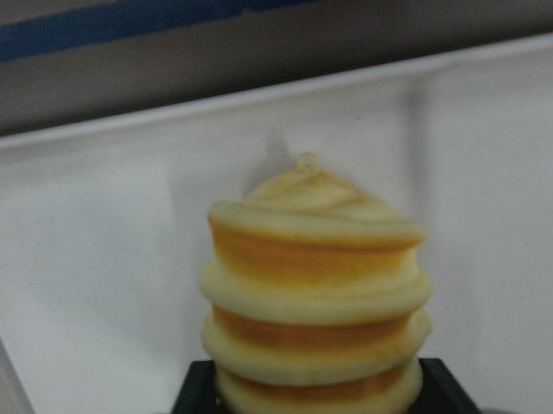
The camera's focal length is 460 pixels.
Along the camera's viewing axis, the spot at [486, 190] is 13.8 cm out.
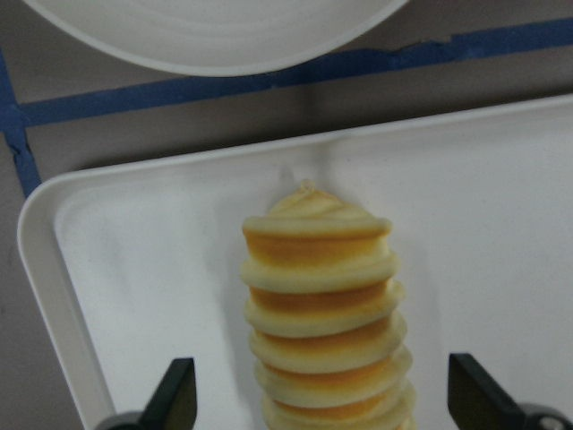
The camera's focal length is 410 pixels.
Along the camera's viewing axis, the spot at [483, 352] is 19.8 cm out.
